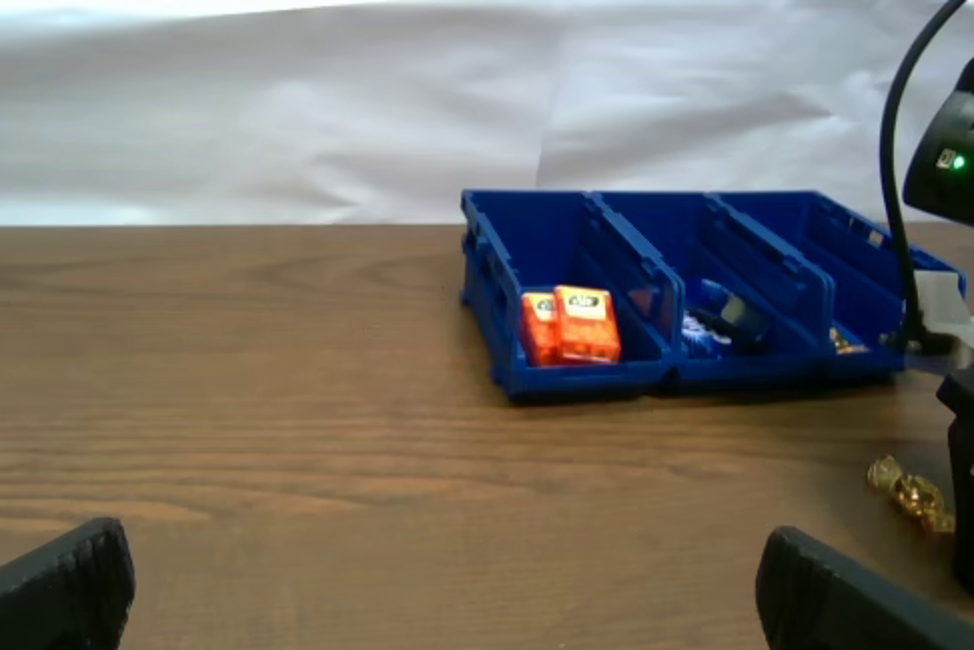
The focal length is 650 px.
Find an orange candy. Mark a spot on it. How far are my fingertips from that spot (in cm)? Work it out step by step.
Where the fingertips would meet: pixel (432, 565), depth ≈ 9.6 cm
Orange candy: pixel (586, 305), depth ≈ 40.5 cm
Ahead = object depth - fingertip depth = 40.5 - 9.6 = 30.9 cm
Right of the fingertips ≈ 9.7 cm
Down from the fingertips ≈ -4.8 cm
Total distance = √(ahead² + right² + down²) = √(30.9² + 9.7² + (-4.8)²) = 32.7 cm
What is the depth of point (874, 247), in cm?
45.4
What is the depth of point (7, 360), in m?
0.405
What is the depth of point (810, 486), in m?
0.351
